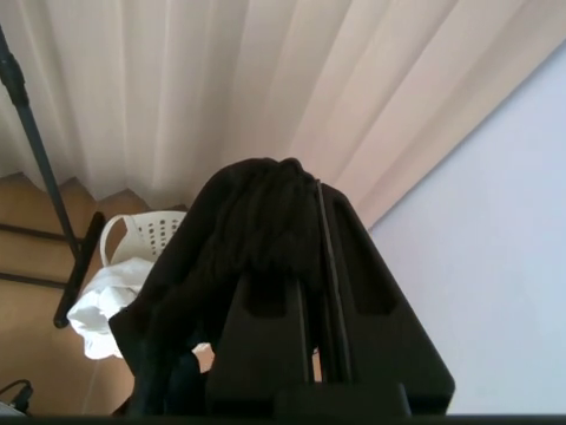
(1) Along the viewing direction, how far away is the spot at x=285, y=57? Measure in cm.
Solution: 81.4cm
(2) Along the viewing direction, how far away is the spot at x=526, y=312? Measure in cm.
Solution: 72.0cm
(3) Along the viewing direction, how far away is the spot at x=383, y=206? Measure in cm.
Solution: 130.3cm
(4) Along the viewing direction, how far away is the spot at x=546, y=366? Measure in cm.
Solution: 66.1cm
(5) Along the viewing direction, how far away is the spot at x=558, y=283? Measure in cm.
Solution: 66.8cm
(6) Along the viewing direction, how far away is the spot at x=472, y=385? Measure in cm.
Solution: 82.1cm
